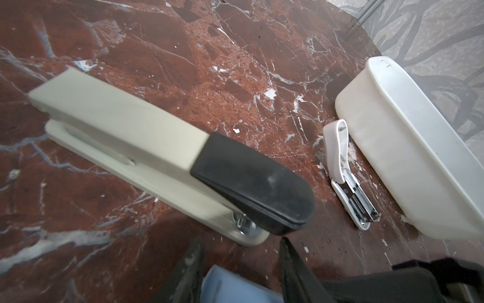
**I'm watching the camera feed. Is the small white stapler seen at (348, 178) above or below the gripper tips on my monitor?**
above

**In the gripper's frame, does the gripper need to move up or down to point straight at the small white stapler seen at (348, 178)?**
down

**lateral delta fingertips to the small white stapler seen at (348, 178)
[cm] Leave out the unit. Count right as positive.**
11.8

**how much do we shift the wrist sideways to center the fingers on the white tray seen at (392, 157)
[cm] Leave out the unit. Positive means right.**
19.1

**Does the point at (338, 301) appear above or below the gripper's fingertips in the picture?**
below

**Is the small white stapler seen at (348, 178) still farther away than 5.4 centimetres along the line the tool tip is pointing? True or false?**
true

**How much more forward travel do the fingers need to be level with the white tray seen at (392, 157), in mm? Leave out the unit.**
121

